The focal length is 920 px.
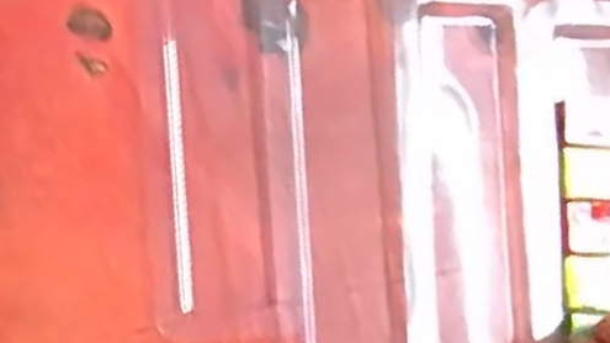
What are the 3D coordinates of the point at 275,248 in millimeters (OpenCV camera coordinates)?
(-9, 24, 289)

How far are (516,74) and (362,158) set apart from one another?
56 millimetres

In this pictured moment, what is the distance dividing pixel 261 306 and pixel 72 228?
2.58 inches

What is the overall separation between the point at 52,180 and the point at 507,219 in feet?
0.48

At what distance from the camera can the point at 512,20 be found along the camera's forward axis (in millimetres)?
301

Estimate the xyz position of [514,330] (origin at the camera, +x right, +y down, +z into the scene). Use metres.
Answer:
(0.064, 0.049, 0.285)

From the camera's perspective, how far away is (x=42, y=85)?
0.30 metres

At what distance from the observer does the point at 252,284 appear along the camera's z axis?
0.940 ft

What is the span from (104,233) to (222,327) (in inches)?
1.90

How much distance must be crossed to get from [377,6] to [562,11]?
6.0cm

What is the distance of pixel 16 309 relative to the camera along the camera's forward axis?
0.28 m

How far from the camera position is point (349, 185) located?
29.7cm

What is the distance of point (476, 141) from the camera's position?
0.977 feet

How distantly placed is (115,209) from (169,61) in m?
0.05

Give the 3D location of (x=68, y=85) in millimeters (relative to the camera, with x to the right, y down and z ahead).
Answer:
(-78, -28, 299)

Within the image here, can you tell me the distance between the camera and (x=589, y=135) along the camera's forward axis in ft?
0.97

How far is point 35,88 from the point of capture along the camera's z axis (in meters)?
0.30

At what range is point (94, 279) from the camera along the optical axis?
287 millimetres
